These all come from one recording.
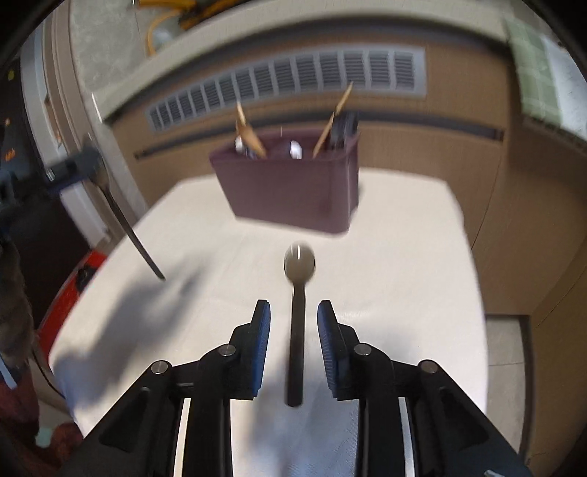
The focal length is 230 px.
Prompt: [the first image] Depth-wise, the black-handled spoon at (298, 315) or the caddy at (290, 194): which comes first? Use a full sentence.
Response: Of the black-handled spoon at (298, 315) and the caddy at (290, 194), nearest the camera position is the black-handled spoon.

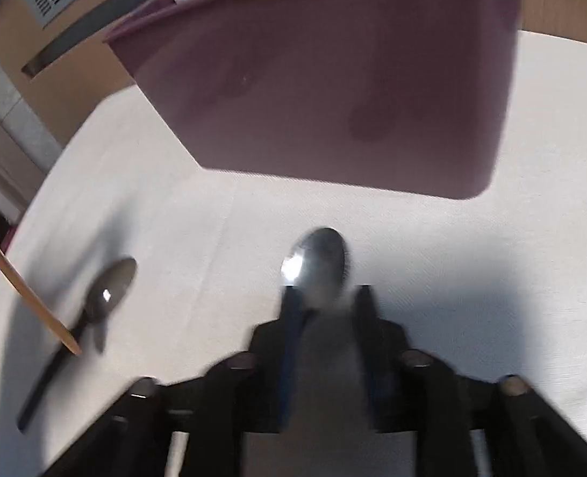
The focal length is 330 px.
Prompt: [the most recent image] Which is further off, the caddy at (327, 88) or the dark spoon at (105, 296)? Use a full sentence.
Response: Seen from the camera, of the caddy at (327, 88) and the dark spoon at (105, 296) the further one is the dark spoon.

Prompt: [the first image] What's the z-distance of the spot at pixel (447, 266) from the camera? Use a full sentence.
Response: The depth of the spot at pixel (447, 266) is 200 millimetres.

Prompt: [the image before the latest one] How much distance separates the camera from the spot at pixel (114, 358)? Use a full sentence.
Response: The spot at pixel (114, 358) sits 187 millimetres from the camera.

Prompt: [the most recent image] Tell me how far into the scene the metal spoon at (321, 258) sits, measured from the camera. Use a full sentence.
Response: The estimated depth of the metal spoon at (321, 258) from the camera is 128 millimetres.

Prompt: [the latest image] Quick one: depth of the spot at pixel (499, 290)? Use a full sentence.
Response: The z-distance from the camera to the spot at pixel (499, 290) is 108 millimetres.

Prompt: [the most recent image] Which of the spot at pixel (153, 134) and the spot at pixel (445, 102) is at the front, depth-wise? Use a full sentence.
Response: Depth-wise, of the spot at pixel (153, 134) and the spot at pixel (445, 102), the nearer is the spot at pixel (445, 102).

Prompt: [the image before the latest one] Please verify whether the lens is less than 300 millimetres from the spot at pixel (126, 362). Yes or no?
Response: yes

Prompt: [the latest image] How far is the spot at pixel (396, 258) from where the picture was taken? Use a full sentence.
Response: The estimated depth of the spot at pixel (396, 258) from the camera is 131 millimetres.

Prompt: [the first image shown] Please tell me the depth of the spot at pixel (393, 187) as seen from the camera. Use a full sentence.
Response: The spot at pixel (393, 187) appears at a camera distance of 320 millimetres.

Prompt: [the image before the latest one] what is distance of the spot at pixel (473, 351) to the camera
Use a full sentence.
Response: Seen from the camera, the spot at pixel (473, 351) lies at a depth of 133 millimetres.

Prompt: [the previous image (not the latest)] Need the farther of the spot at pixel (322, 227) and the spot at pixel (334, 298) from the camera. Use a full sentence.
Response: Looking at the spot at pixel (322, 227) and the spot at pixel (334, 298), the one further back is the spot at pixel (322, 227).

